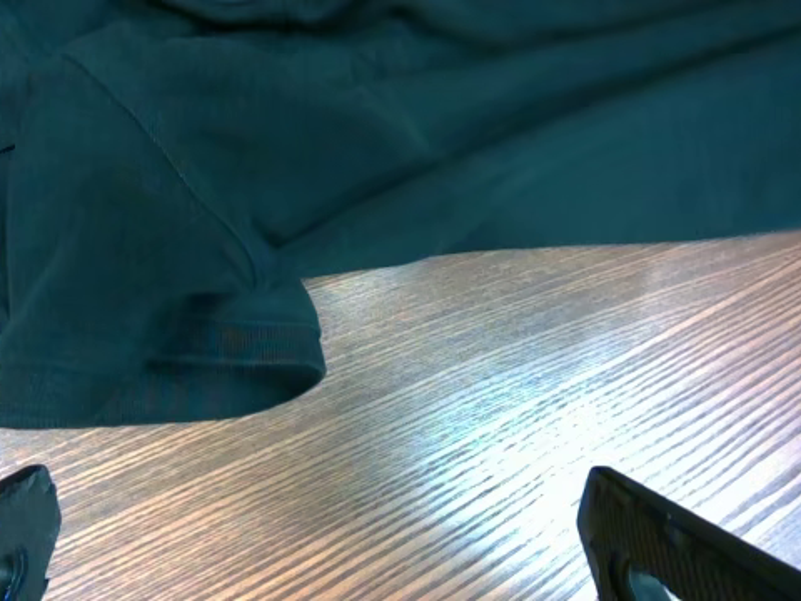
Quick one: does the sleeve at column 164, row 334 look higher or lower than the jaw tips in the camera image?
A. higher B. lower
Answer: A.
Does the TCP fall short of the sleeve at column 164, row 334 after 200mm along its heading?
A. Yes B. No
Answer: B.
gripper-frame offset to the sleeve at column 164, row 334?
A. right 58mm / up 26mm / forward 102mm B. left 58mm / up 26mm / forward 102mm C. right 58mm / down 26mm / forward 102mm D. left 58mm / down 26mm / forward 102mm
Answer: D.
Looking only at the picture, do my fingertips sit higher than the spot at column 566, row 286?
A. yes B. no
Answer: B.
